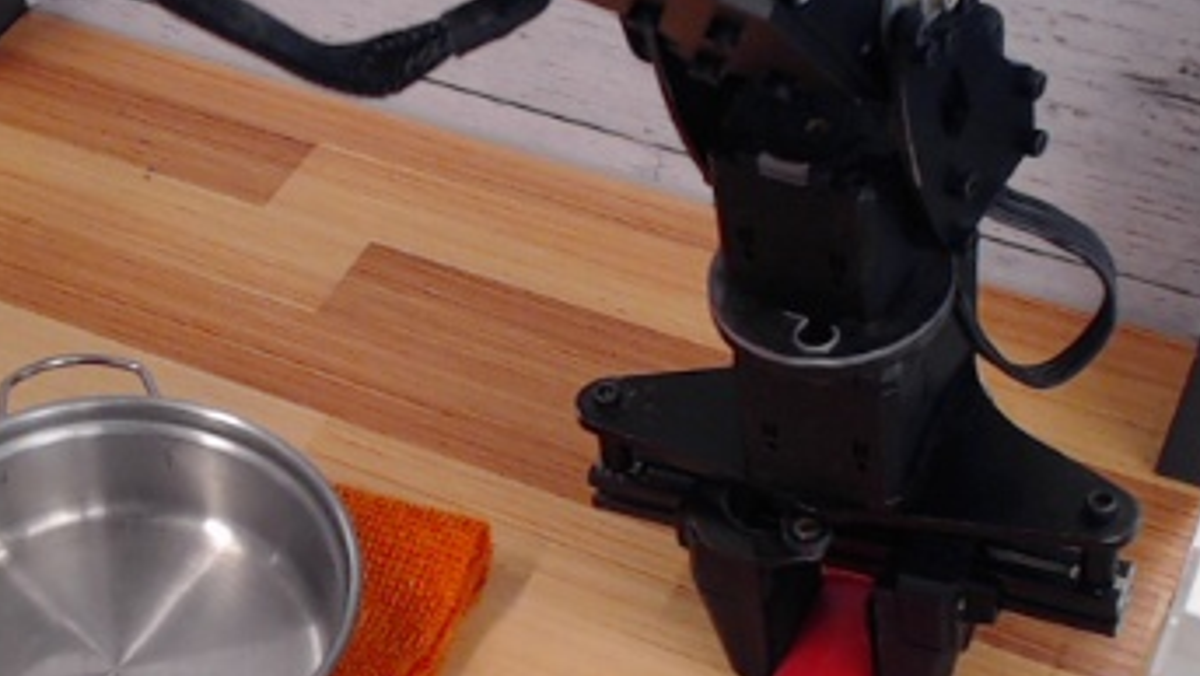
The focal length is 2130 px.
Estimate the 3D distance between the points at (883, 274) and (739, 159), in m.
0.030
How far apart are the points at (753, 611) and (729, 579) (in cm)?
0.9
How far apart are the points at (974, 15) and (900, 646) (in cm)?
13.4
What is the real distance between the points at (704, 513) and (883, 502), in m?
0.040
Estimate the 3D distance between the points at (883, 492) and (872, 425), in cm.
1.7
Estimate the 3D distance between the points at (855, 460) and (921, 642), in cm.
4.5
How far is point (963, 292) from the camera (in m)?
0.384
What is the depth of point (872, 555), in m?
0.399
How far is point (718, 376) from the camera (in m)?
0.409
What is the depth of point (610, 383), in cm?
41.4
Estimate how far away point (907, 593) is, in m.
0.388
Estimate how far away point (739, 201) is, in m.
0.340
